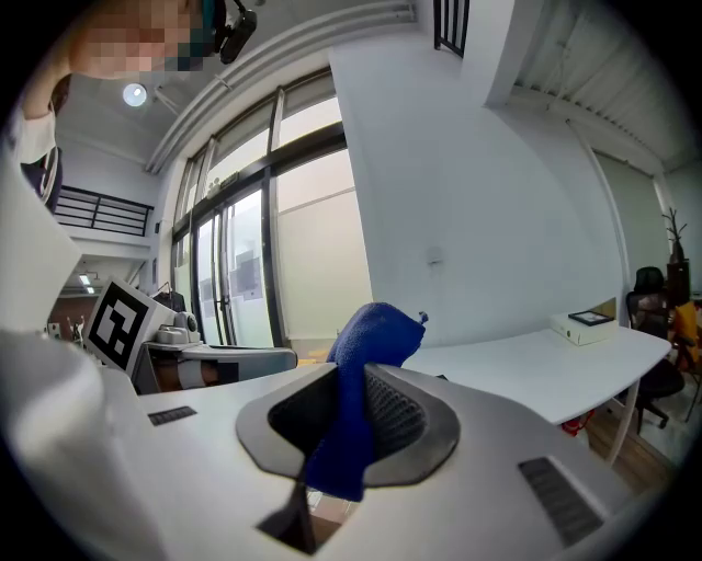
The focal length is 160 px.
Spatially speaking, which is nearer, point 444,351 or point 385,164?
point 444,351

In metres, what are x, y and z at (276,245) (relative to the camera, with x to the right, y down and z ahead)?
(-0.715, -0.328, 1.500)

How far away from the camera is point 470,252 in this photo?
77.6 centimetres

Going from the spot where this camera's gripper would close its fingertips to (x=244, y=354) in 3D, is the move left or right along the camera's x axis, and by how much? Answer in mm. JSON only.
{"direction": "left", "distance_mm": 81}

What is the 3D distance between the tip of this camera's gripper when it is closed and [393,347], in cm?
3.9

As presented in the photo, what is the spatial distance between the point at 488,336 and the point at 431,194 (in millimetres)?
861

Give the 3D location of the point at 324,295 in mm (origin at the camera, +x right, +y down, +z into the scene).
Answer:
(-223, 126, 1344)

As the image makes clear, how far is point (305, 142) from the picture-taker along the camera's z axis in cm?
134.0

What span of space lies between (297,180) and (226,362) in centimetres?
179.9

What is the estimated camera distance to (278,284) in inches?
57.12

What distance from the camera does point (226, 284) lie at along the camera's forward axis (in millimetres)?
1626

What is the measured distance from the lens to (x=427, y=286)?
0.843 m

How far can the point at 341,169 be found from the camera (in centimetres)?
135.1

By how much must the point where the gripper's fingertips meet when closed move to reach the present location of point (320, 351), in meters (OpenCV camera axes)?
(-0.255, 0.561, 1.243)

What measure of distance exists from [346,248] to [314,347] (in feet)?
2.937

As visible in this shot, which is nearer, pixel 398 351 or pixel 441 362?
pixel 398 351

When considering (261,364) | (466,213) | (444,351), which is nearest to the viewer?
(261,364)

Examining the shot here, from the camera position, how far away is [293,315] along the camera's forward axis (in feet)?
4.712

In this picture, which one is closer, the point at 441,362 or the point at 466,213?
the point at 441,362

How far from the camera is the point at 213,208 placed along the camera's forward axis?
5.715 feet

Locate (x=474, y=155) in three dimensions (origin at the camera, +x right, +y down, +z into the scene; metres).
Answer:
(0.782, -0.796, 0.757)

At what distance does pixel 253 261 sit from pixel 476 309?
6.106ft

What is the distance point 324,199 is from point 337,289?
80.6 cm

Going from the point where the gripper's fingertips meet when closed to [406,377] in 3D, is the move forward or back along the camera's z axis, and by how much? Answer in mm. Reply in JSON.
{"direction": "back", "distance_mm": 29}

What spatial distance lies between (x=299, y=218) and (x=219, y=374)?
153.8 cm

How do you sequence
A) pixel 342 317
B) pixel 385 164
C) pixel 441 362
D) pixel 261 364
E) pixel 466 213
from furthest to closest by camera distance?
pixel 342 317 → pixel 385 164 → pixel 466 213 → pixel 441 362 → pixel 261 364

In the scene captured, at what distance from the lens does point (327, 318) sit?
1.331 m
